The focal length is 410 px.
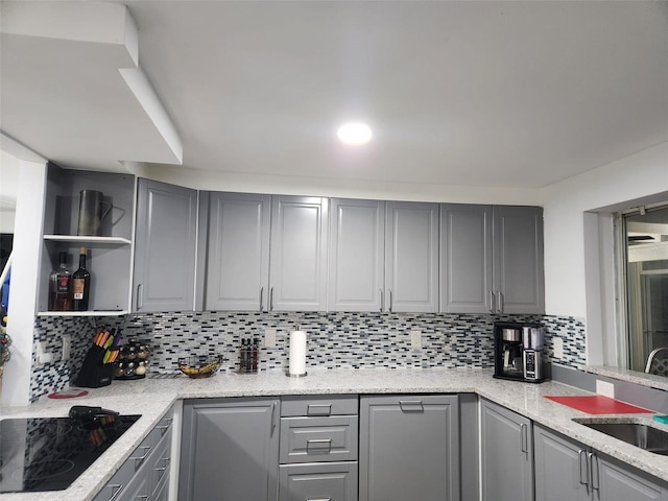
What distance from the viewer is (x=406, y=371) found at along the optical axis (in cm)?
317

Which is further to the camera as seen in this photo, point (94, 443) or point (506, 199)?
point (506, 199)

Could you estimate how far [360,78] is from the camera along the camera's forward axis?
1.58m

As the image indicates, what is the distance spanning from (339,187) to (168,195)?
1195mm

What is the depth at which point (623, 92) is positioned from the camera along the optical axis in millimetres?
1661

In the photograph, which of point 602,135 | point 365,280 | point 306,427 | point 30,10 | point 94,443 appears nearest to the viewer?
point 30,10

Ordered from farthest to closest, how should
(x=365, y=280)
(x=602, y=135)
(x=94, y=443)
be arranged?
(x=365, y=280) → (x=602, y=135) → (x=94, y=443)

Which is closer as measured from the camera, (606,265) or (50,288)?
(50,288)

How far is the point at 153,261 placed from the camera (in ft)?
8.39

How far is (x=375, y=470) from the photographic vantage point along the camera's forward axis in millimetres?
2562

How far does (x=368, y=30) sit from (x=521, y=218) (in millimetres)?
2330

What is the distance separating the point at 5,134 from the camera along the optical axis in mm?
1787

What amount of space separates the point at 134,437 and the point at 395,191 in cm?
230

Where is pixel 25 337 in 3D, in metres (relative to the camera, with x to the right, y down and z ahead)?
(-1.56, 0.44, 2.09)

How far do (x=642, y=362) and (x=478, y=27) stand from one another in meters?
2.38

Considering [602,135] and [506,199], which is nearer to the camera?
[602,135]

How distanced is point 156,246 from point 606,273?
9.63ft

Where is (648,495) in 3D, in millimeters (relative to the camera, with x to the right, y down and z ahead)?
(1169, 909, 1530)

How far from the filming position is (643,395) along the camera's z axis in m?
2.23

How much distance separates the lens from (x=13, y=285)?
210 centimetres

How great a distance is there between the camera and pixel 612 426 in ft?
6.75

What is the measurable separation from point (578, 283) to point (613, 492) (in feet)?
4.67

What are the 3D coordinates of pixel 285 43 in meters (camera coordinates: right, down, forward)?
(-0.16, -0.68, 1.36)
